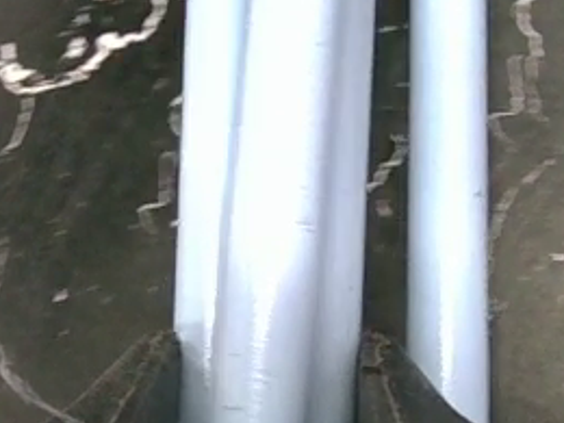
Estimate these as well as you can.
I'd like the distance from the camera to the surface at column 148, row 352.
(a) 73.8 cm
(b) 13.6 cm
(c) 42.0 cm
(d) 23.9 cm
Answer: (b) 13.6 cm
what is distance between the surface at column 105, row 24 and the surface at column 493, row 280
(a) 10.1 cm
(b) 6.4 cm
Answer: (a) 10.1 cm
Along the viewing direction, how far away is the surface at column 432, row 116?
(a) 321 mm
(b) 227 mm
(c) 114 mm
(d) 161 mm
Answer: (d) 161 mm
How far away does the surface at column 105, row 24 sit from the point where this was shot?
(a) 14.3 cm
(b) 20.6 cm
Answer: (b) 20.6 cm
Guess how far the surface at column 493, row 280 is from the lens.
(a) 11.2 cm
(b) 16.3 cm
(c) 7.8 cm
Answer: (b) 16.3 cm
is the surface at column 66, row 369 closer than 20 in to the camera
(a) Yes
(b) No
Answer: (a) Yes
